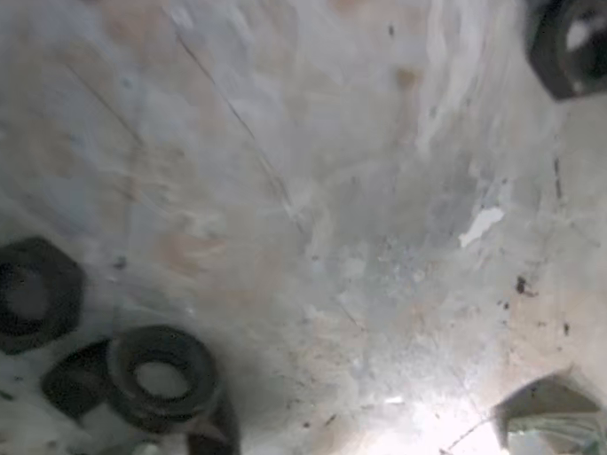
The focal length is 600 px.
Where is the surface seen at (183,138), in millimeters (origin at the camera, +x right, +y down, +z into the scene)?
(-22, -15, 122)

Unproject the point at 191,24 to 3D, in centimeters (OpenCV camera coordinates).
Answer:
(-2.0, -3.4, 12.0)

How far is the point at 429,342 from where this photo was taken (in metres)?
0.128

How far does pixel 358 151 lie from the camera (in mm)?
123

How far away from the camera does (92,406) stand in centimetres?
12.0

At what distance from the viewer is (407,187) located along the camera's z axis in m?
0.124

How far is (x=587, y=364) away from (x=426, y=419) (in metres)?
0.040

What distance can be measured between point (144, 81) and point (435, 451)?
0.309 ft

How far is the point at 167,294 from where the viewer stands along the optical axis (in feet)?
0.407

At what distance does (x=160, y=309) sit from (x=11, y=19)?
0.055 m

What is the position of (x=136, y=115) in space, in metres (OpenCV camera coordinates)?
(-0.030, -0.019, 0.121)

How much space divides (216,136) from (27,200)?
0.120ft

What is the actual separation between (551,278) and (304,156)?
60 millimetres

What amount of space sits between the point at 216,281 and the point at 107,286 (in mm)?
21

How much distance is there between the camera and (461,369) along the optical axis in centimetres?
12.8

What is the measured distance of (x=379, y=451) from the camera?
0.424 ft

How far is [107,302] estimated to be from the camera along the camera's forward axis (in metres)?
0.124

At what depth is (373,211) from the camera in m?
0.125
